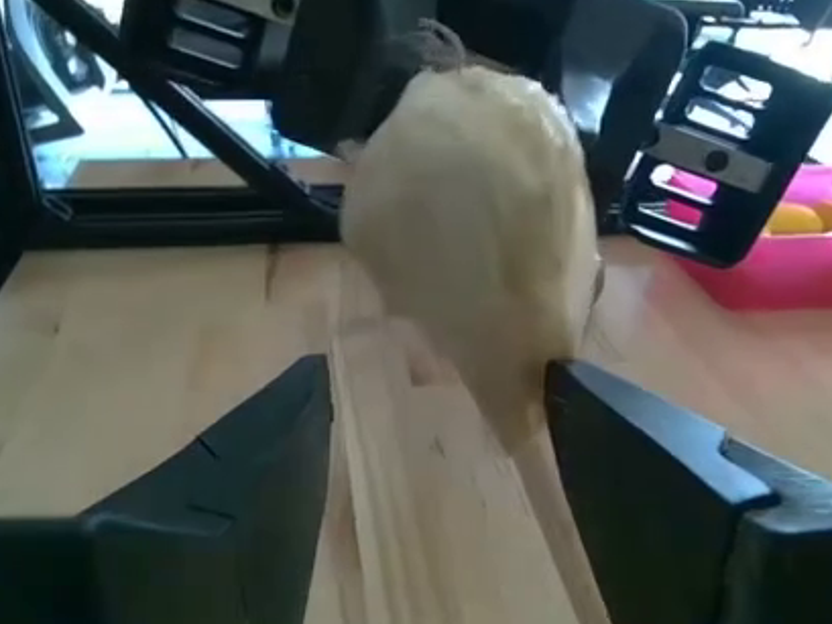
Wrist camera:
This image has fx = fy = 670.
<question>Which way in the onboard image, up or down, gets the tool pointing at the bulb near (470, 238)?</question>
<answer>up</answer>
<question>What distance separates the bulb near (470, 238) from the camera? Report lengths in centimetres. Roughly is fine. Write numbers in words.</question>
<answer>eleven centimetres</answer>
